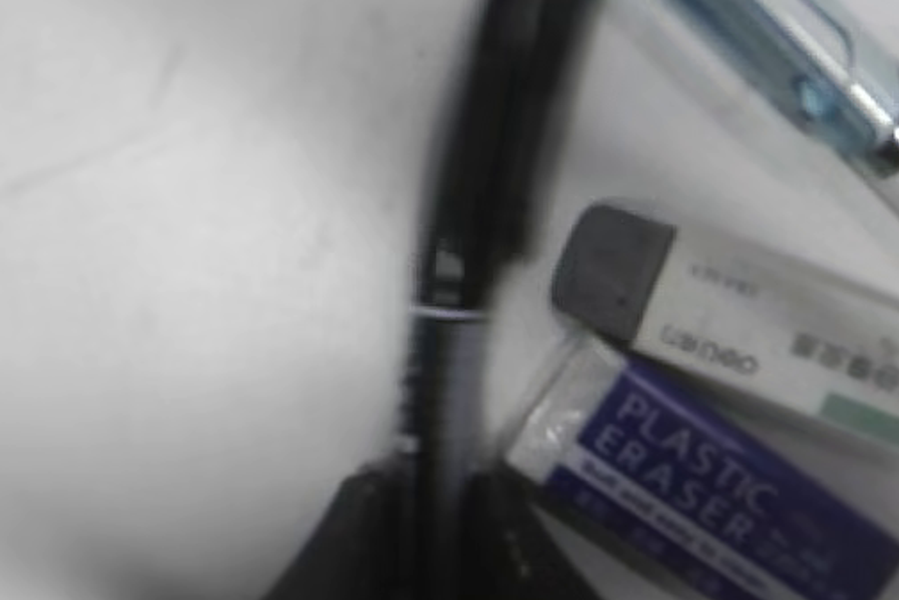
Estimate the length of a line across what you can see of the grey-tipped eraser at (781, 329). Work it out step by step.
Real size ~ 1.7 cm
Opposite edges: (756, 397), (807, 264)
Apparent size = sqrt((807 - 756)**2 + (397 - 264)**2) = 142 px
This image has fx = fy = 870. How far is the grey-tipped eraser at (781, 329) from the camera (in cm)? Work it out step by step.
Distance from the camera = focal length * real size / apparent size = 870 * 1.7 / 142 = 10.4 cm
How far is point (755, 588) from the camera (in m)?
0.10
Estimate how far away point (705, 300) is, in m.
0.10
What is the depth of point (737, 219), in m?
0.11
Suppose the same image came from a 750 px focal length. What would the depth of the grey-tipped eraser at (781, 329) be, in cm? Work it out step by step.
Distance from the camera = focal length * real size / apparent size = 750 * 1.7 / 142 = 9.0 cm
